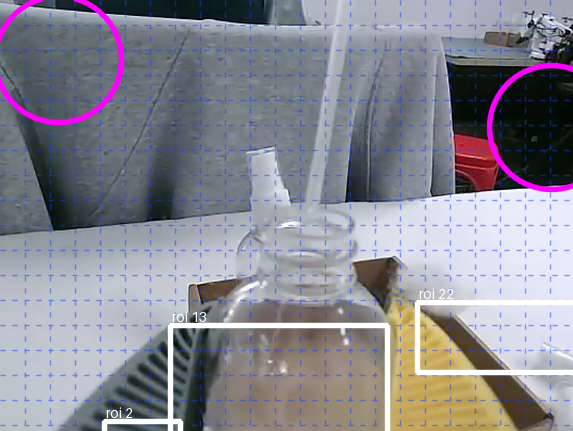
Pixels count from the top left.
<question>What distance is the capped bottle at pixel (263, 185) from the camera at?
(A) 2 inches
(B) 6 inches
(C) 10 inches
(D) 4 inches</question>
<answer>C</answer>
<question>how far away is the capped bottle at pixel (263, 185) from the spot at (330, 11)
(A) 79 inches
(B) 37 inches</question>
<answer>A</answer>
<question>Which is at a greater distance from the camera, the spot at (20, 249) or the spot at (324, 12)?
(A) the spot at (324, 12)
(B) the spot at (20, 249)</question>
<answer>A</answer>
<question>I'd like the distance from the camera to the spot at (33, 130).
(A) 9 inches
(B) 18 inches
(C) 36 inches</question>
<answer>B</answer>
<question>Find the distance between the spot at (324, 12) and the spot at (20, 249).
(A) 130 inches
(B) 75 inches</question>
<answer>B</answer>
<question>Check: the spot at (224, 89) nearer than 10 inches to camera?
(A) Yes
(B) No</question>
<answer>B</answer>
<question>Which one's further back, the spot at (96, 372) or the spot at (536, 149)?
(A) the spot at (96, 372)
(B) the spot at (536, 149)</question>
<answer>B</answer>
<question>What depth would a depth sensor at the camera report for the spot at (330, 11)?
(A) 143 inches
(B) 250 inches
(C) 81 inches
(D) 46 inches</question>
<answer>C</answer>
